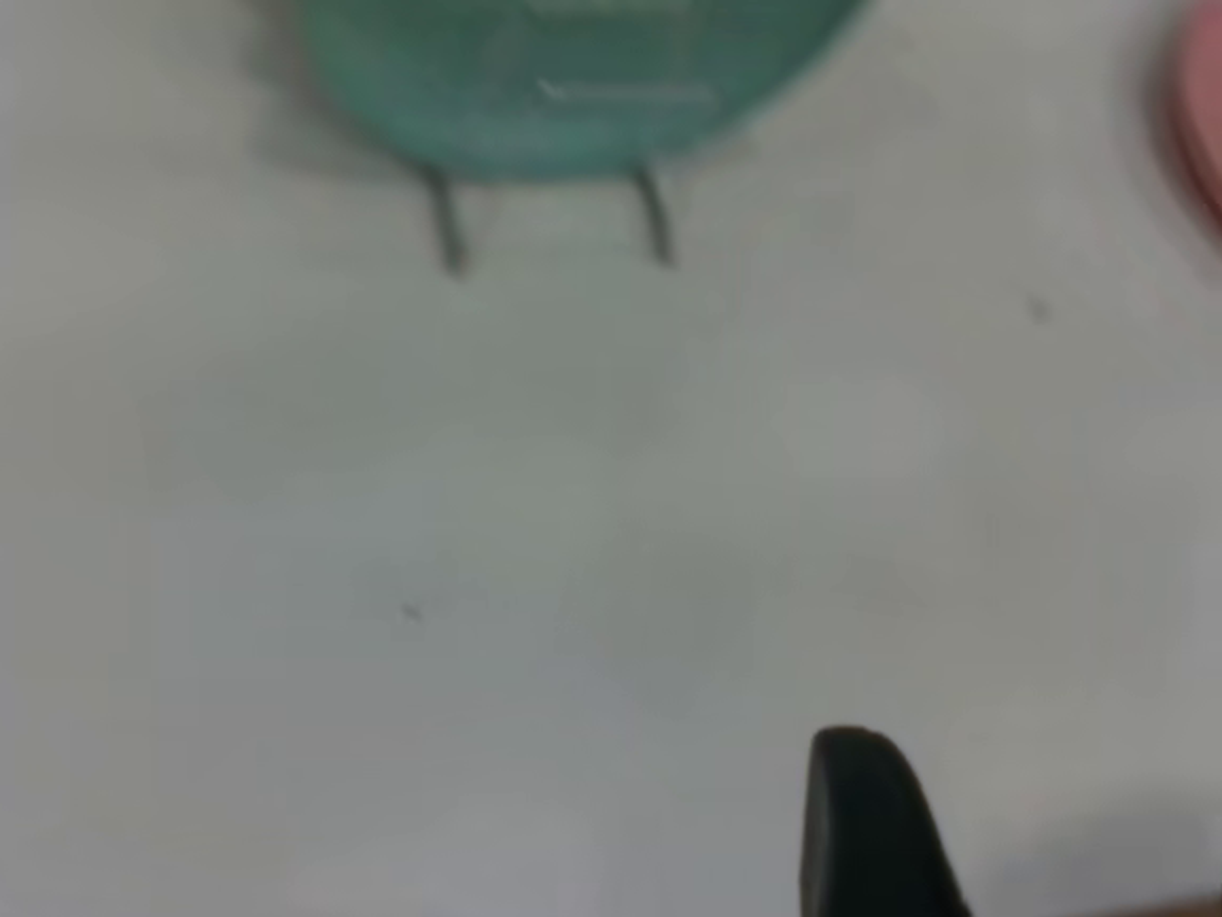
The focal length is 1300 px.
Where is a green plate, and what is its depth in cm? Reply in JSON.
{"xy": [476, 85], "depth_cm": 46.8}
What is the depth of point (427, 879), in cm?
40.0
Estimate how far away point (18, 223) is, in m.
0.447
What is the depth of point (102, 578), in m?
0.412
